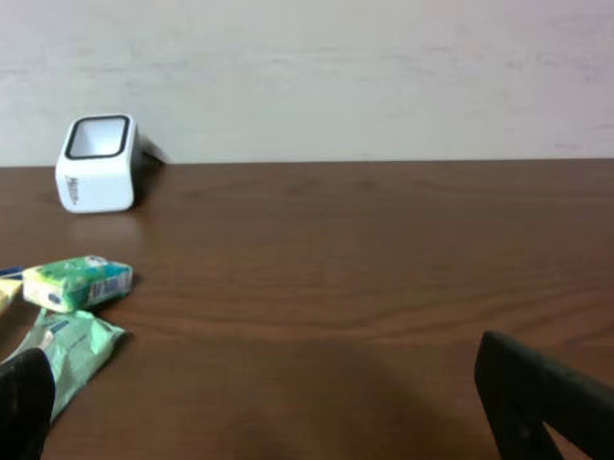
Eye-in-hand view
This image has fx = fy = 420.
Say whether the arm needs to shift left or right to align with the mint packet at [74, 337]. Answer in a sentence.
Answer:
Relative to the end effector, the mint packet at [74, 337] falls on the left.
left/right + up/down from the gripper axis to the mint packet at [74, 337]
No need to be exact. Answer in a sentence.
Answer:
To center the mint packet at [74, 337] on the tool axis, the gripper moves 126 millimeters to the left and 118 millimeters down.
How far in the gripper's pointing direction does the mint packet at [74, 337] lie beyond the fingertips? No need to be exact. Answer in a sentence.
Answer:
Along the tool axis, the mint packet at [74, 337] sits beyond the tool tip by 157 millimeters.
